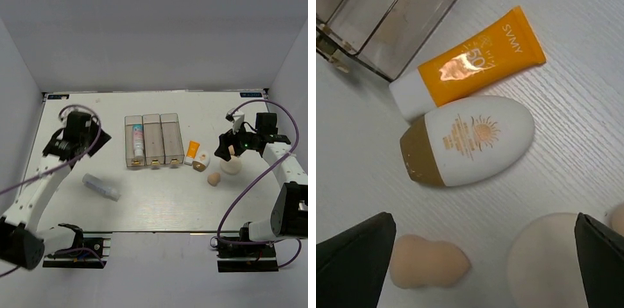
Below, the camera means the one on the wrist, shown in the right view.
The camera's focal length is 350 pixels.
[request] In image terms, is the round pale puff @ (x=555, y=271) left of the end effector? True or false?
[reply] False.
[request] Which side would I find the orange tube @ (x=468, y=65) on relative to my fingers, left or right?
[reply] Left.
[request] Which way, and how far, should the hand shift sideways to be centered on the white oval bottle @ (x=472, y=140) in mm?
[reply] 13 millimetres to the left.
